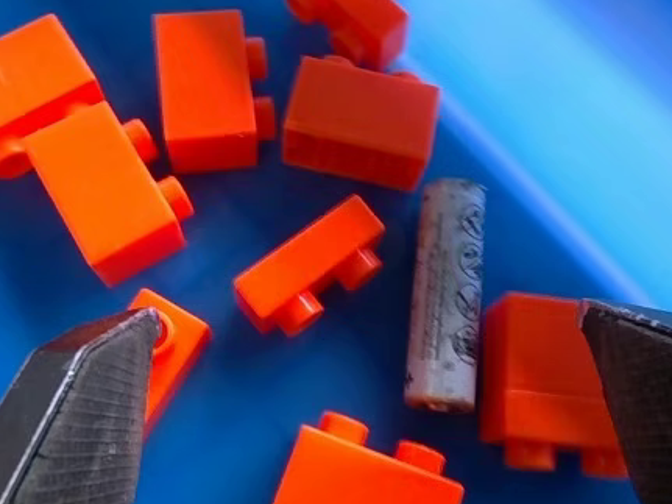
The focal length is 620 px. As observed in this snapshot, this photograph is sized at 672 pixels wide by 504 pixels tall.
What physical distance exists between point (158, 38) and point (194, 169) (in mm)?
29

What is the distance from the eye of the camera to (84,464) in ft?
0.22

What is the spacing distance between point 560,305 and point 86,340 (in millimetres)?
89

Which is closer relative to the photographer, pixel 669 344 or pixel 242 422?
pixel 669 344

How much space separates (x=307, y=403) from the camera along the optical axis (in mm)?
126

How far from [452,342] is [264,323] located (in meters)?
0.04

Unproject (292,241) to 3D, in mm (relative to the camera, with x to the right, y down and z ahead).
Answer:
(-9, -2, 124)

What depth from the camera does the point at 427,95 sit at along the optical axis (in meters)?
0.14

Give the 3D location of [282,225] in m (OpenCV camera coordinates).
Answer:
(-0.012, -0.006, 0.139)

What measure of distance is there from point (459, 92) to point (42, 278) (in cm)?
10.6

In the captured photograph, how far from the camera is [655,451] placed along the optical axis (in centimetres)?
8.0

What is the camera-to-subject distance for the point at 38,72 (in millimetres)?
129

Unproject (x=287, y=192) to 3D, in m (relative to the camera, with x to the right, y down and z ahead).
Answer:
(-0.011, -0.013, 0.142)

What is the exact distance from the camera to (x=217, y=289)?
5.20 inches

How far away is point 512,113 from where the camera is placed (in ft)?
0.50

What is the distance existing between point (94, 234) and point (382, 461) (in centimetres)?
7.0

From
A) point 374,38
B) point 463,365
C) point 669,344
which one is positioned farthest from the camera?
point 374,38

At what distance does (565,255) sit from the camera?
14.3cm

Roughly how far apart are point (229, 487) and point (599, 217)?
0.10m

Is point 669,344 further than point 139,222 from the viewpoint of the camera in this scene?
No

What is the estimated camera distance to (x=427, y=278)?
0.13m

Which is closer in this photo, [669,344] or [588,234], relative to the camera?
[669,344]

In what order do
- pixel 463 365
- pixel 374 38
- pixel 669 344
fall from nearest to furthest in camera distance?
pixel 669 344
pixel 463 365
pixel 374 38
